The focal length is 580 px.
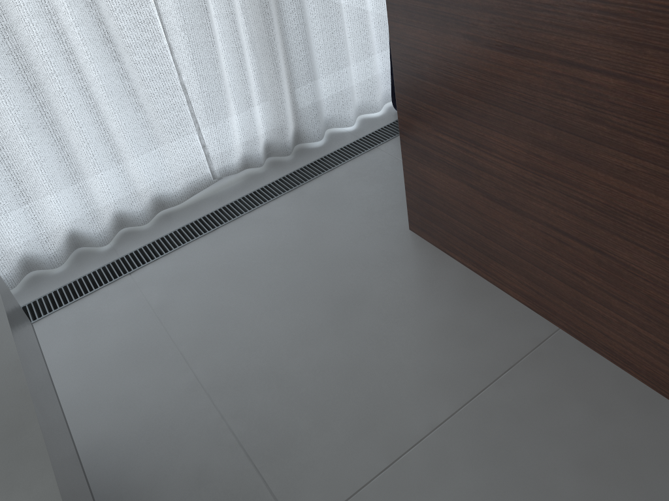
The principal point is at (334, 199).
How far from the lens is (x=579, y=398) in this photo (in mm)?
1300

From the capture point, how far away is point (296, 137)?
241 centimetres

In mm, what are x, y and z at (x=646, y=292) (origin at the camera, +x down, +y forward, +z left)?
(192, 1184, -640)

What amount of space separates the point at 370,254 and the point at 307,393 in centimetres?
53

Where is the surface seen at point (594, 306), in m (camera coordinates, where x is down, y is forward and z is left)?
(0.25, 1.33, -0.60)

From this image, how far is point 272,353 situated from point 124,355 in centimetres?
43

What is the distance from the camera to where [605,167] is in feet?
3.71

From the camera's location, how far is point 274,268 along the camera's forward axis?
6.00ft

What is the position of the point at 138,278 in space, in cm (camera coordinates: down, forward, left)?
(26, 189, 64)

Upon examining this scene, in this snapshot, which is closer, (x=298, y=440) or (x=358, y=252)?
(x=298, y=440)

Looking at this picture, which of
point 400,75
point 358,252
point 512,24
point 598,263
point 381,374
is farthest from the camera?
point 358,252

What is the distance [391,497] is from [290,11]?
1638 millimetres

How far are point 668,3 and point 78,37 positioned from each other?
1589 mm

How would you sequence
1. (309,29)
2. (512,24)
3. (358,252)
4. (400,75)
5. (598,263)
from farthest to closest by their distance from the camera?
(309,29) → (358,252) → (400,75) → (598,263) → (512,24)

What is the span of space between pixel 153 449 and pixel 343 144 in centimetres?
140

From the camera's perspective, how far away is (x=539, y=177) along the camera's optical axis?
1.29m

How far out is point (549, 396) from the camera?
132 cm

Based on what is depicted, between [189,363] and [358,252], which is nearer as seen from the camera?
[189,363]

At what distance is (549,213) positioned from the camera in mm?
1315

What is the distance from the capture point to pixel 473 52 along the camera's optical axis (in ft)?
4.21

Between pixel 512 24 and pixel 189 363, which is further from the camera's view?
pixel 189 363

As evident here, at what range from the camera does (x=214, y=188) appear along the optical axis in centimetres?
227

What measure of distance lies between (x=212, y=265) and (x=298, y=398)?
625 mm
